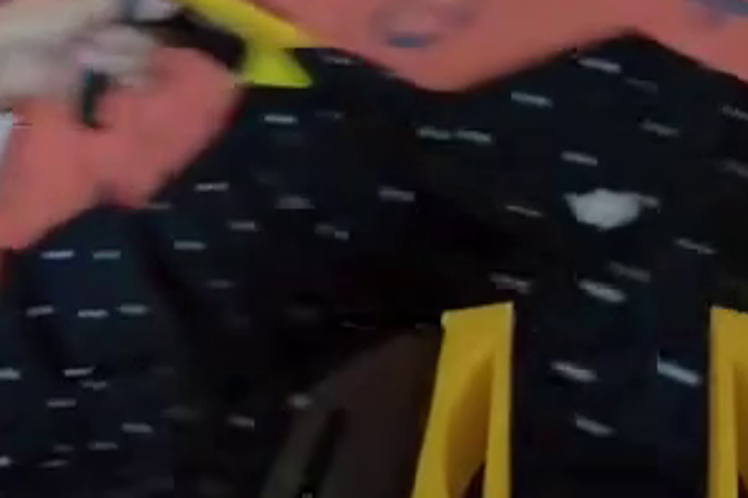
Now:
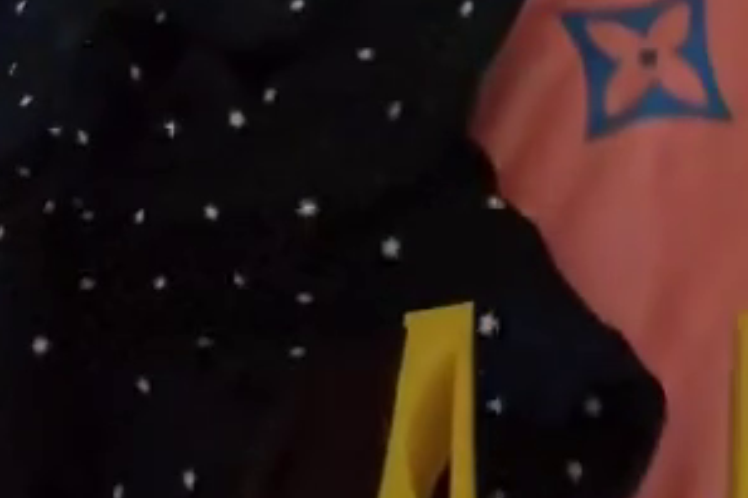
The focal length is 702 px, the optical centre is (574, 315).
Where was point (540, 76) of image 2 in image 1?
out of view
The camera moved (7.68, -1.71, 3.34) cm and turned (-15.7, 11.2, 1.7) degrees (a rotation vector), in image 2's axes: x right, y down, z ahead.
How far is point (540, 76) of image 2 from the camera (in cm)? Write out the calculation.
In image 1: out of view, so can't triangulate
Estimated depth ≈ 26.5 cm
